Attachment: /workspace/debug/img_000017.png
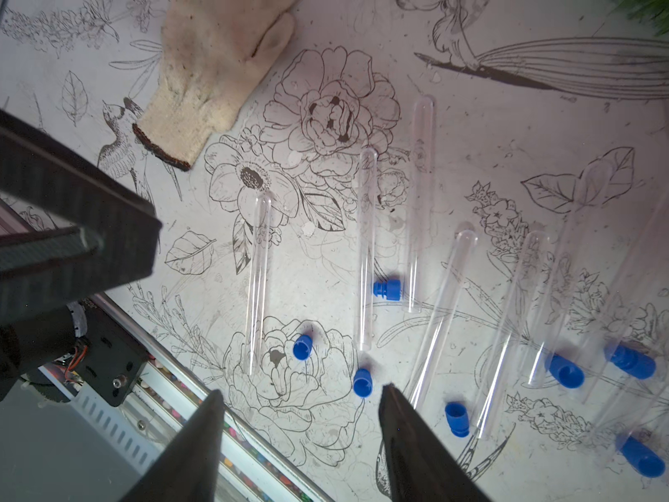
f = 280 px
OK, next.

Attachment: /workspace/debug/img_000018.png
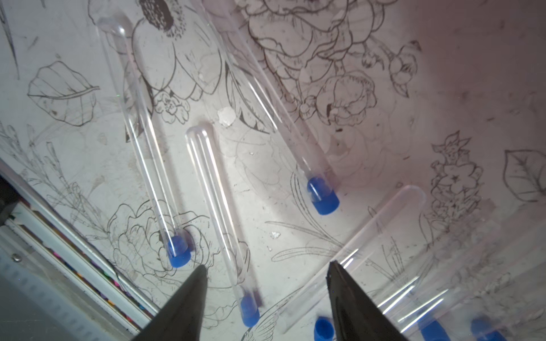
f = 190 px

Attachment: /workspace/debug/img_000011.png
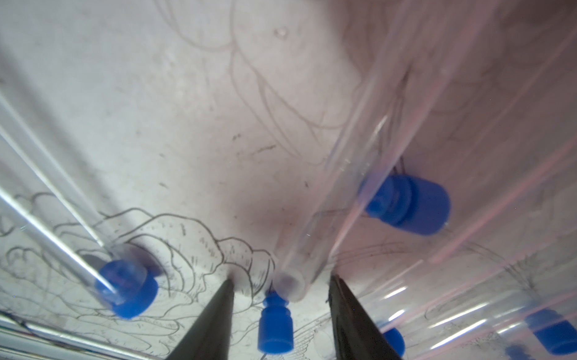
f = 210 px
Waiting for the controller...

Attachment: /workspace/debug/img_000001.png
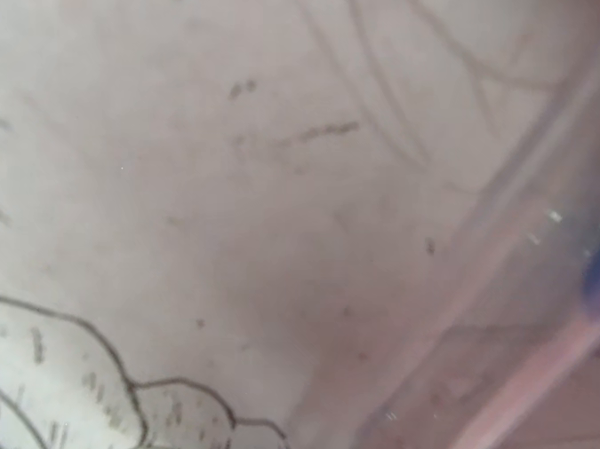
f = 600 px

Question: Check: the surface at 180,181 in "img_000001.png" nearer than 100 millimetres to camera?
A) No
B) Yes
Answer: B) Yes

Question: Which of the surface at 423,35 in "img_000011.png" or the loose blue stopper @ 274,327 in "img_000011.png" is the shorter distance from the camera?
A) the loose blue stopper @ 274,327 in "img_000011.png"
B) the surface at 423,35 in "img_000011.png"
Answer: B) the surface at 423,35 in "img_000011.png"

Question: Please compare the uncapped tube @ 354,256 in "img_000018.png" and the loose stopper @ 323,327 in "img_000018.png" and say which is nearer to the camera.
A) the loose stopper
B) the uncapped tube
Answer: B) the uncapped tube

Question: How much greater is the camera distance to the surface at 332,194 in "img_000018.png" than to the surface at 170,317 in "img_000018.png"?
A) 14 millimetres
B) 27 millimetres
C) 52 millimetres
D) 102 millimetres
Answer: C) 52 millimetres

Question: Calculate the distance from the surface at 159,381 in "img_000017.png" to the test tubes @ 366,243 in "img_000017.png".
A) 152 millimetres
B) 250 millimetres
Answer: B) 250 millimetres

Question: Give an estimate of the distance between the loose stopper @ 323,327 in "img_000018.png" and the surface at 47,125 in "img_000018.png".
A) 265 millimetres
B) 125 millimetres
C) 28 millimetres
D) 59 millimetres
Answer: A) 265 millimetres

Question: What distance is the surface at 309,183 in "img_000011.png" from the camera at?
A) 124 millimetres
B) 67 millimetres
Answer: B) 67 millimetres

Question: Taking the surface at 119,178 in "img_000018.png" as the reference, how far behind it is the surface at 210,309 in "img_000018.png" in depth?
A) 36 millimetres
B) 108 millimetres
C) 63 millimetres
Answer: A) 36 millimetres

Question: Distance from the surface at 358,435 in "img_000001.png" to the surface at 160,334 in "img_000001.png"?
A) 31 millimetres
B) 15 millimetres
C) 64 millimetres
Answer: A) 31 millimetres

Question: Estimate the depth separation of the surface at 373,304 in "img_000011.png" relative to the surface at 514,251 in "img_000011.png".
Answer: 21 millimetres

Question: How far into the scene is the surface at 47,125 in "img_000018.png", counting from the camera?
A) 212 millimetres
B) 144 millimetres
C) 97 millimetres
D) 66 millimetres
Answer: B) 144 millimetres

